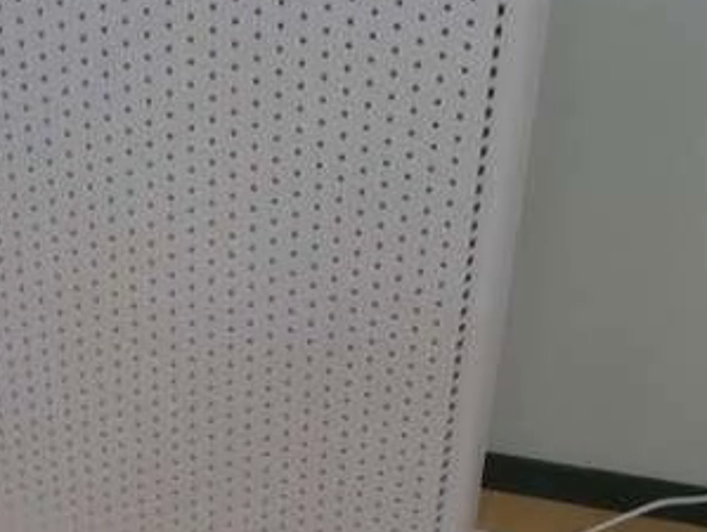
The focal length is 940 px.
Q: ok so the spot at pixel (213,213) and the spot at pixel (566,346), which one is further away from the camera in this shot
A: The spot at pixel (566,346)
Q: how far between the spot at pixel (443,393) and the spot at pixel (686,474)
A: 0.641 m
Q: Using depth, how far is the spot at pixel (213,213) from the spot at pixel (367,523)?
A: 0.298 m
Q: Please identify which of the spot at pixel (443,393) and the spot at pixel (686,474) is nearest the camera.
A: The spot at pixel (443,393)
Q: what depth is the spot at pixel (17,282) at
A: 0.815 m
Q: Based on this photo, what's the distance between the spot at pixel (566,346) and the spot at pixel (17,282)?
A: 0.706 m
Q: Quick one: depth of the spot at pixel (367,523)?
A: 0.806 m
